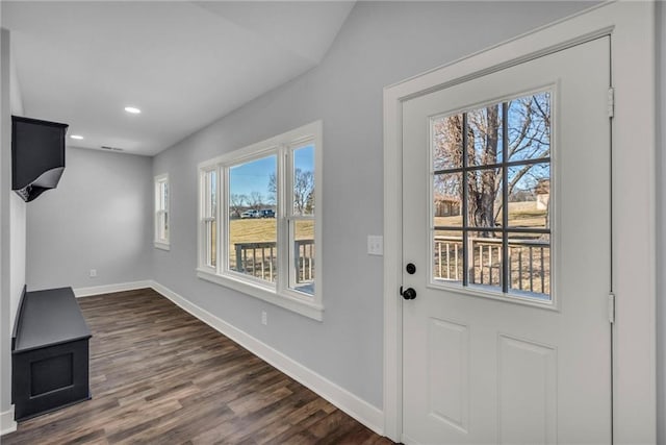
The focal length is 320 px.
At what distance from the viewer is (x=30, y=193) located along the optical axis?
2955mm

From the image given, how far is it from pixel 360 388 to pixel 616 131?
6.19ft

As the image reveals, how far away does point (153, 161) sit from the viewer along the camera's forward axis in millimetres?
5938

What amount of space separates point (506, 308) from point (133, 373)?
2.92 meters

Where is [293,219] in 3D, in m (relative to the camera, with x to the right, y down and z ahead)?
(-0.33, -0.03, 2.72)

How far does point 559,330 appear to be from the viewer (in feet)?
4.31

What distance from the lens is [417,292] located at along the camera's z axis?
1781 millimetres

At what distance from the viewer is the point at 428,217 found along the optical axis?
1.73 meters

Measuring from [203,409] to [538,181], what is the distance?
96.4 inches

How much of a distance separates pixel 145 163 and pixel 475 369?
632 cm

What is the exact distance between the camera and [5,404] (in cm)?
197

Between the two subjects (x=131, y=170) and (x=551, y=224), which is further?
(x=131, y=170)

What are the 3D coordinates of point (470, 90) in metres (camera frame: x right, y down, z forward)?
(0.67, -0.64, 1.56)

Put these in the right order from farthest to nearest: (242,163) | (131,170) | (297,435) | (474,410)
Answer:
(131,170) > (242,163) > (297,435) > (474,410)

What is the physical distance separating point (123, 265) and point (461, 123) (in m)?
6.17

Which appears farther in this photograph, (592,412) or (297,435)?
(297,435)

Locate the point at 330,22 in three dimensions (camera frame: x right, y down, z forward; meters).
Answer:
(-0.02, -1.33, 2.12)

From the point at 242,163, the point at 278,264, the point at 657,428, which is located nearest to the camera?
the point at 657,428

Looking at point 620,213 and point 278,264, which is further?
point 278,264

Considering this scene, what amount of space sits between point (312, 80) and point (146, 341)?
3.15 metres

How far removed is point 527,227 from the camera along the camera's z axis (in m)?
1.41

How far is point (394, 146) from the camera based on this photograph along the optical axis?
1.84 m

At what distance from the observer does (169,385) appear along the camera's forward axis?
99.5 inches
